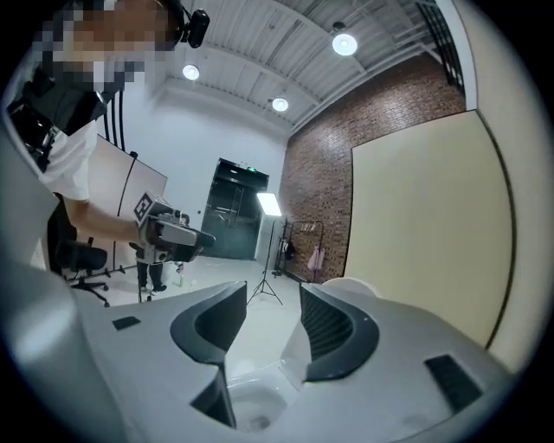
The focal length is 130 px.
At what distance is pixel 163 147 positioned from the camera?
300.7 centimetres

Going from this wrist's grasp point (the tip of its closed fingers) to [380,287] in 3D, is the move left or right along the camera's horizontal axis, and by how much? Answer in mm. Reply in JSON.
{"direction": "right", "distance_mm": 545}

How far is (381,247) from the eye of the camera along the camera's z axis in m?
0.55

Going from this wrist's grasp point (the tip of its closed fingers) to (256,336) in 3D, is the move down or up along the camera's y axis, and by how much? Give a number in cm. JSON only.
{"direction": "down", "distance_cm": 112.8}

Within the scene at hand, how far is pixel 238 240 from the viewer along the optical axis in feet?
14.07

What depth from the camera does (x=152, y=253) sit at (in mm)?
209

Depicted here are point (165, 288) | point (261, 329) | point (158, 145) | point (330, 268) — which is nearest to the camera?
point (261, 329)

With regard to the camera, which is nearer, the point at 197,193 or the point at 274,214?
the point at 274,214

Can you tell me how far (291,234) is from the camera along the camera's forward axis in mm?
3649

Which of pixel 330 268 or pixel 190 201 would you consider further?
pixel 190 201

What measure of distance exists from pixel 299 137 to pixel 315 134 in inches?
36.65

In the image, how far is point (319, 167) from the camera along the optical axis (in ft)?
10.42

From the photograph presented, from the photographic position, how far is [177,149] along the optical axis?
10.573ft

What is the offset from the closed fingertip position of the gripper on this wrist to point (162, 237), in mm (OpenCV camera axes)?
(-199, -18, 94)

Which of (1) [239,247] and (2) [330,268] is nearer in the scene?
(2) [330,268]

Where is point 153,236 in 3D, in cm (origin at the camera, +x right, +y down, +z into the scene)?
(-24.0, 3.6, 20.9)

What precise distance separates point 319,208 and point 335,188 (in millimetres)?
574

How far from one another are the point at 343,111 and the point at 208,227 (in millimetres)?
5143

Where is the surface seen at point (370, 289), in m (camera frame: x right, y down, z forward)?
(0.324, 0.234, 0.345)

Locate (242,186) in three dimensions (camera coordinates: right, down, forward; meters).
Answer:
(-1.018, -1.113, 4.340)

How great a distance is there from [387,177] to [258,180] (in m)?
4.33

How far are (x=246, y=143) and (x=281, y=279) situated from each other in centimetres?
455.8

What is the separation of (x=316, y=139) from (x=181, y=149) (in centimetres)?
416.4

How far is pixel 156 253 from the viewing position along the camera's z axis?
21.6cm

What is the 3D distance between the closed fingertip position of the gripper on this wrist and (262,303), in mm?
2068

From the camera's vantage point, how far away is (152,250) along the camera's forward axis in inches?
8.24

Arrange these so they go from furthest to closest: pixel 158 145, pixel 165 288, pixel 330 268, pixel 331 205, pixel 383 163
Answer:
pixel 158 145, pixel 331 205, pixel 330 268, pixel 165 288, pixel 383 163
